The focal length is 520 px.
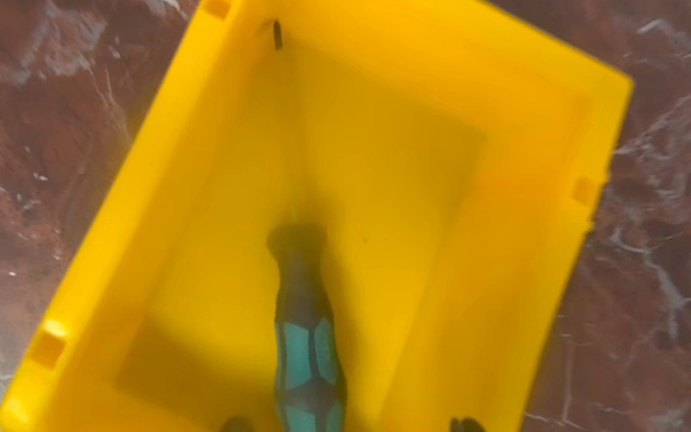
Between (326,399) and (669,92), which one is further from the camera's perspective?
(669,92)

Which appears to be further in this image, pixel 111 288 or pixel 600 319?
pixel 600 319

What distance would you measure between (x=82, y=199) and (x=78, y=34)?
6.1cm

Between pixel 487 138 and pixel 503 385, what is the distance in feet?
0.344

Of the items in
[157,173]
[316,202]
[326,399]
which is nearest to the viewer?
[157,173]

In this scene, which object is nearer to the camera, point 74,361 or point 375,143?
point 74,361

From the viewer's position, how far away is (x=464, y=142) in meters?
0.219

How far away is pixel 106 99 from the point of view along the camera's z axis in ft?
0.660

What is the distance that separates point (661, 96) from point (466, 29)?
0.473ft

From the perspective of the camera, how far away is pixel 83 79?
20.0 centimetres

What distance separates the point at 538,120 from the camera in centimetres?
17.2

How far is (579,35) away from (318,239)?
0.483 ft

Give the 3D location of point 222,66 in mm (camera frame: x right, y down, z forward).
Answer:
(-35, -40, 143)

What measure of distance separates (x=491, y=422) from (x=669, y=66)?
18.7 centimetres

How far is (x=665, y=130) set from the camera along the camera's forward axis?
0.236 metres

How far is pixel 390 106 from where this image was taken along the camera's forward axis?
21.5 centimetres

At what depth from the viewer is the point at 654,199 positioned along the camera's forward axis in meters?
0.235

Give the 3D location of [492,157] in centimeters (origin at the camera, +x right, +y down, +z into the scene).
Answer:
(5.9, -2.3, 20.6)

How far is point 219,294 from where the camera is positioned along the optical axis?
208mm

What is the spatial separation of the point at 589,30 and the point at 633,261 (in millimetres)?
100

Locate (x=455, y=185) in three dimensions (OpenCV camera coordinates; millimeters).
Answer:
(47, -13, 219)

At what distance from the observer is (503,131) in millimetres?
203

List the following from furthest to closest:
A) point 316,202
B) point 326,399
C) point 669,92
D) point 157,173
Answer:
point 669,92
point 316,202
point 326,399
point 157,173
